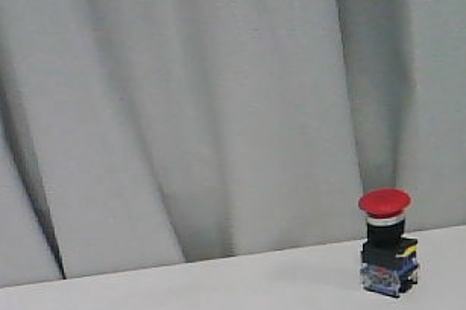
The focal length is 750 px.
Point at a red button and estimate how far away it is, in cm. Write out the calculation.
Position in the image: (383, 202)
Edges: (358, 203), (409, 203)
Apparent size = 409 − 358 = 51 px
True size ≈ 3.7 cm
Depth = focal length × true size ÷ apparent size = 750 × 3.7 ÷ 51 = 54.4 cm
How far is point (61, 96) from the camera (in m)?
0.61
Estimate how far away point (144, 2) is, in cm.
60.0
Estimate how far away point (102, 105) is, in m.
0.62
